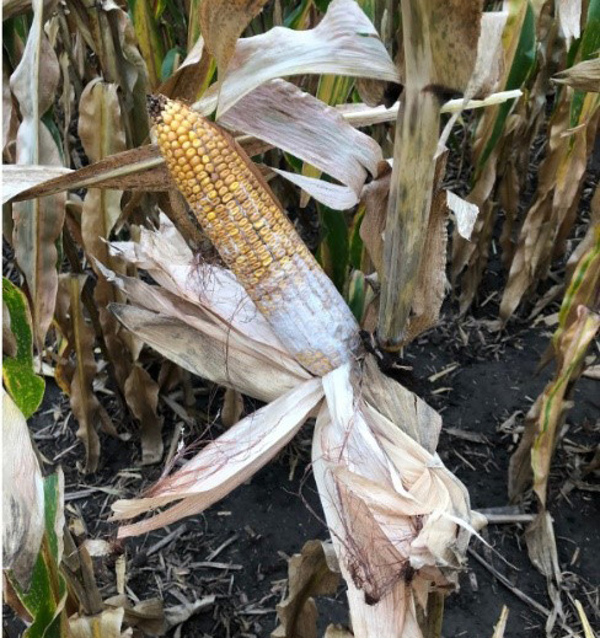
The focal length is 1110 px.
The distance from the camera to pixel 208,176 is 61 centimeters.
Taking depth into account, the corn cob at pixel 255,236 and the curled dry leaf at pixel 223,462 are 14 centimeters apart.
Pixel 237,71 lies at a distance from pixel 315,310 of about 15 centimeters.
Along the camera's viewing axis, the curled dry leaf at pixel 223,462 is 67 centimeters out.
Comparing pixel 237,71 and pixel 257,355, the more distant object is pixel 257,355.
The estimated depth of the corn cob at pixel 255,236 from the camera is 63 centimeters.
The real-world distance between pixel 257,355 and pixel 208,176 is approximately 15 centimeters.
